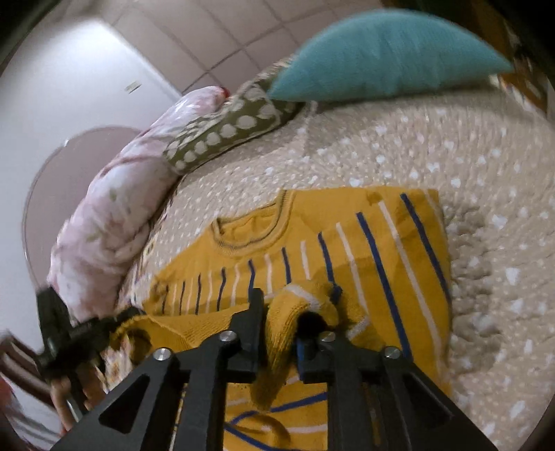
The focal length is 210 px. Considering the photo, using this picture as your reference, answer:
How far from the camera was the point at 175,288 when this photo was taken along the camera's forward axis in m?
0.295

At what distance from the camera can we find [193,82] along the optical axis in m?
1.632

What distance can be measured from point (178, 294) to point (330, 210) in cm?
23.7

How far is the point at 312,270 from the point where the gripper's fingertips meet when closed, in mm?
63

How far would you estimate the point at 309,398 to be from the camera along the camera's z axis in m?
0.125

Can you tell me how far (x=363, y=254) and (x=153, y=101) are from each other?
2251 millimetres

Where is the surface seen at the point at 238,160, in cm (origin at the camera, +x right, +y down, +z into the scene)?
(-7.7, -16.7, 43.3)

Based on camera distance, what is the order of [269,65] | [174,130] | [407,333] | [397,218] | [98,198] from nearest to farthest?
[407,333] → [397,218] → [98,198] → [174,130] → [269,65]

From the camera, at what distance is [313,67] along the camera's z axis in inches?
9.66

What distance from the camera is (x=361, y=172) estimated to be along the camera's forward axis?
0.229m

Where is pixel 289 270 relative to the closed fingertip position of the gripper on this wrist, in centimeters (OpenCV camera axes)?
(1.3, -0.7, 7.0)

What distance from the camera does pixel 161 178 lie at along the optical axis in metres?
0.573

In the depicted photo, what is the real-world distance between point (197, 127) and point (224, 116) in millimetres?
171

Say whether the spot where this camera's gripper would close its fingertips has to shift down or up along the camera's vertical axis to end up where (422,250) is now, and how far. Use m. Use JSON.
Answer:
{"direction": "up", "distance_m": 0.027}

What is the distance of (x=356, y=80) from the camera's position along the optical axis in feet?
0.785

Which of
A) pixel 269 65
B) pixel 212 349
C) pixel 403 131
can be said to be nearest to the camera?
pixel 212 349

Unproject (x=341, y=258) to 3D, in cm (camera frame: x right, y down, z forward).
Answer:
(5.6, 1.7, 17.0)

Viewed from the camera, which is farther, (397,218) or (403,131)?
(403,131)

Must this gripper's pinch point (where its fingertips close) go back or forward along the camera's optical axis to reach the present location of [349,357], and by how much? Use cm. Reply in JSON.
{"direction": "back", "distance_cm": 6.4}

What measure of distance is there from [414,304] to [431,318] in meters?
0.017

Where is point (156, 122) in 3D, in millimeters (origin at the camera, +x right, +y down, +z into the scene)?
(-480, -474, 680)

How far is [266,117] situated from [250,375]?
418 millimetres

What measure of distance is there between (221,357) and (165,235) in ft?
1.519

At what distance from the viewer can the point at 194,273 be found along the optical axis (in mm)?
287

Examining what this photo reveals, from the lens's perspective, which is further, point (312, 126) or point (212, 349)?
point (312, 126)

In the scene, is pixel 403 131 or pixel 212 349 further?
pixel 403 131

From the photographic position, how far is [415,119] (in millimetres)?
204
